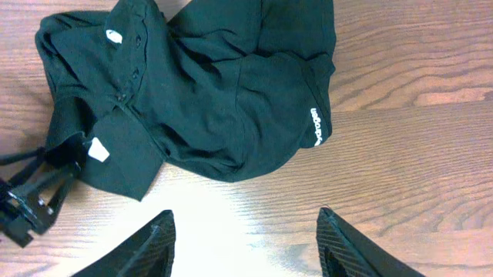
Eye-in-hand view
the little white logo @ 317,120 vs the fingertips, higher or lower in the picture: higher
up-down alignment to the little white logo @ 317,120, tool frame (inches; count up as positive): -1.8
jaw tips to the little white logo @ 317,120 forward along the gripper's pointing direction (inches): 9.4
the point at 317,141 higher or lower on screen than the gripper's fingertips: higher
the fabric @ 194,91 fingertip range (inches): 9.9
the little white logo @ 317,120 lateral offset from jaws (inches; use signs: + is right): 3.7
